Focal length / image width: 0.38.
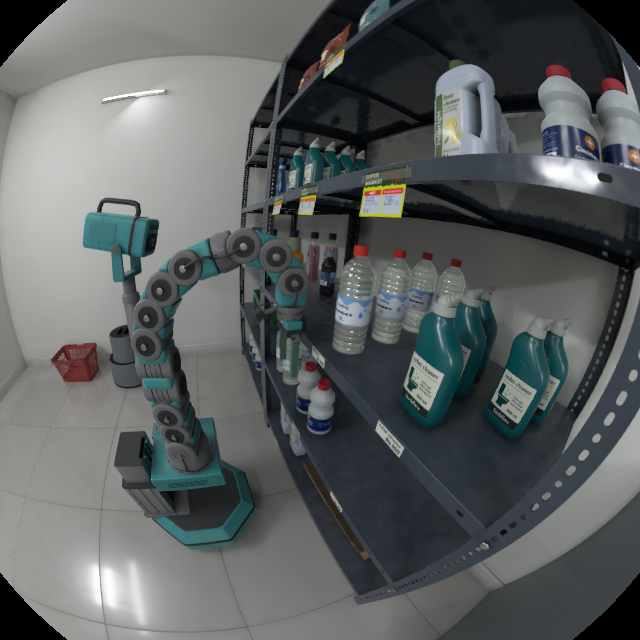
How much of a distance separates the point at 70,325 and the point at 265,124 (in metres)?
2.421

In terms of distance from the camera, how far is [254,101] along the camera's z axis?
1.418 metres

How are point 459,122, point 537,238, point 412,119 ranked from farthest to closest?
1. point 412,119
2. point 537,238
3. point 459,122

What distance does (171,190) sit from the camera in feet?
4.846

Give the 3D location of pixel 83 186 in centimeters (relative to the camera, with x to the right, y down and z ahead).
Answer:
(-188.0, -106.1, 108.5)

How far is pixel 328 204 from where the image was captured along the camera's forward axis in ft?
3.439

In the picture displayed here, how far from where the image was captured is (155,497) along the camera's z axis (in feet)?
1.871

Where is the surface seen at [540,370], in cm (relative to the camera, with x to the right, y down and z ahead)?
(34.6, 7.9, 27.0)

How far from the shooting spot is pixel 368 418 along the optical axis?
0.409 metres

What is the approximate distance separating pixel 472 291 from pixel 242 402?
5.101ft

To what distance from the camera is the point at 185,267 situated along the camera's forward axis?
43.9 centimetres

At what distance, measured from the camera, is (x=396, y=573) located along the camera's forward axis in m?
0.338

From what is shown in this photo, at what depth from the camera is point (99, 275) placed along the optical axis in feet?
4.680

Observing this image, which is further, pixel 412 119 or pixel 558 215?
pixel 412 119

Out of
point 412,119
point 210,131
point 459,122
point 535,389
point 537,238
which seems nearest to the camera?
point 459,122

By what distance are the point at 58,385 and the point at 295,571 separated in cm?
226.3

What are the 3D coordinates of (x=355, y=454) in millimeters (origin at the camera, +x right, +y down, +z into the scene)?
(117, 443, 721)

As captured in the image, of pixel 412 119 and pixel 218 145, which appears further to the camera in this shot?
pixel 218 145

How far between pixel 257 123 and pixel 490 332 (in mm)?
2050

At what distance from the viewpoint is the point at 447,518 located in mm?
471

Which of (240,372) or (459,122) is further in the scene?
(240,372)

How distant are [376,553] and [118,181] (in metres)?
2.517

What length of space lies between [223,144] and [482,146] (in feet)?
6.483
